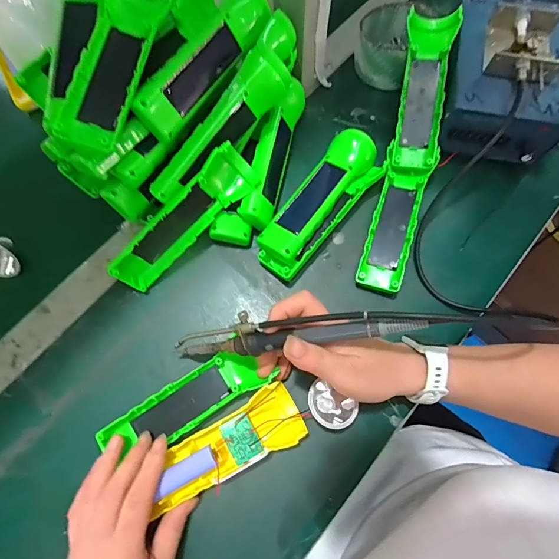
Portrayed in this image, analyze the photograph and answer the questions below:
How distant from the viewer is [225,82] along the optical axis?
331 mm

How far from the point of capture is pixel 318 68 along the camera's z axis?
40.5 cm

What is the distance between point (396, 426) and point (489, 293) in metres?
0.16

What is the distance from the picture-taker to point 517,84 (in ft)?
1.10

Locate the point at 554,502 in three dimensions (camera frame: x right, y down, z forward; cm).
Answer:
(16.4, 13.3, 21.4)

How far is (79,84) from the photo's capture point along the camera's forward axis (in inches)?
11.07

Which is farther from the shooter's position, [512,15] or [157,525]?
[512,15]

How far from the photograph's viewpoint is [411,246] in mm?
359

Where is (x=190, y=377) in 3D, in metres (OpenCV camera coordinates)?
(-0.080, 0.088, 0.323)

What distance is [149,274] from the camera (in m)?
0.36

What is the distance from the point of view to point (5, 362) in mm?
345

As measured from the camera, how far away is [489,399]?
0.30m

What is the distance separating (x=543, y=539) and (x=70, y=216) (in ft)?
1.75

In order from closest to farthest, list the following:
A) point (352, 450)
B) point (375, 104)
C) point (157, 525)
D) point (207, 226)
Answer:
point (157, 525) < point (352, 450) < point (207, 226) < point (375, 104)

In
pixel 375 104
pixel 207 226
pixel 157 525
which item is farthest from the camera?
pixel 375 104

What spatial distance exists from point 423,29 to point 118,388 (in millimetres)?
473

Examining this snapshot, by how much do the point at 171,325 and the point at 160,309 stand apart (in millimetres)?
21

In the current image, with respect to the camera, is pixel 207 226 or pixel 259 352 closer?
pixel 259 352

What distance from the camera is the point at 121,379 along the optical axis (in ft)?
1.10

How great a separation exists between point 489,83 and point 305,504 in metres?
0.43

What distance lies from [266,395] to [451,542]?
15.8 cm

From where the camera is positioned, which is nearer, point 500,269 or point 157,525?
point 157,525

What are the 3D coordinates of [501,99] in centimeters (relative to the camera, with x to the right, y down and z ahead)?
(21.3, -17.3, 34.5)
